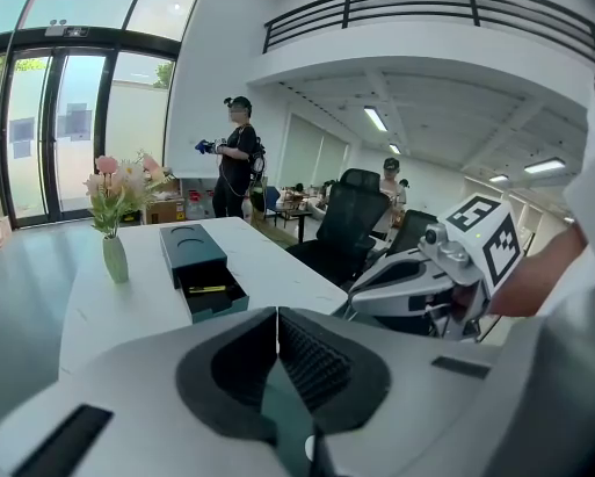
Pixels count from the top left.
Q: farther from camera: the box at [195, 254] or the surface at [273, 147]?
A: the surface at [273, 147]
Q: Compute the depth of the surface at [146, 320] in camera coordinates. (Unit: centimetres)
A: 27.6 cm
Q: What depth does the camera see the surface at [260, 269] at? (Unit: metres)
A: 0.558 m
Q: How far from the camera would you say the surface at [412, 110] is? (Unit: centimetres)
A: 252.2 cm
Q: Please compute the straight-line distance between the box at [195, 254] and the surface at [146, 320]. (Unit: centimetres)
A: 20.4 cm
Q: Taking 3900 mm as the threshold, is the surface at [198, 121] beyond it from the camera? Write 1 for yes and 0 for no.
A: 0
